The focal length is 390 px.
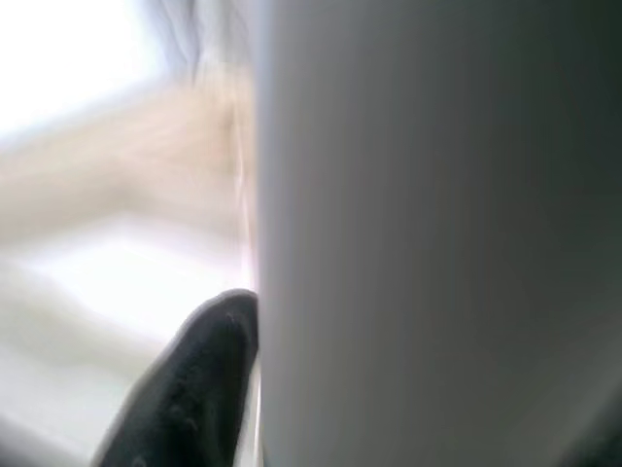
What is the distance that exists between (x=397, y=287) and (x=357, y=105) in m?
0.045

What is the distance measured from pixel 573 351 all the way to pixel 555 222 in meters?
0.026

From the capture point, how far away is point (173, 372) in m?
0.065

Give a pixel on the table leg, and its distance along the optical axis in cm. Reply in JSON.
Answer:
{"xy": [437, 244], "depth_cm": 7.8}

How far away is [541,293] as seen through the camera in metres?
0.078

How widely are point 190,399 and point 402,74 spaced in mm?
75

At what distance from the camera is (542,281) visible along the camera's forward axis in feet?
0.254

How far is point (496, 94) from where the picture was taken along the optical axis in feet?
0.251

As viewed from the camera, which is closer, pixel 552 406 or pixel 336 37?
pixel 552 406

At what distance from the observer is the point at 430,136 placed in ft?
0.262

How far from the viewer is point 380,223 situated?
0.084 metres

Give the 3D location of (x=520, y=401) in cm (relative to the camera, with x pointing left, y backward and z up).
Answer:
(-3.8, -7.1, -3.2)

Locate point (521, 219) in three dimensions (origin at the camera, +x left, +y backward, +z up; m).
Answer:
(-0.041, -0.077, 0.002)

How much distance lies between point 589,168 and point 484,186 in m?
0.021

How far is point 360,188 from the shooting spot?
0.091 metres

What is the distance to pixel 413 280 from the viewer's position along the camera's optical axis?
0.258 ft

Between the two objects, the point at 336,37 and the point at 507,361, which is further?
the point at 336,37
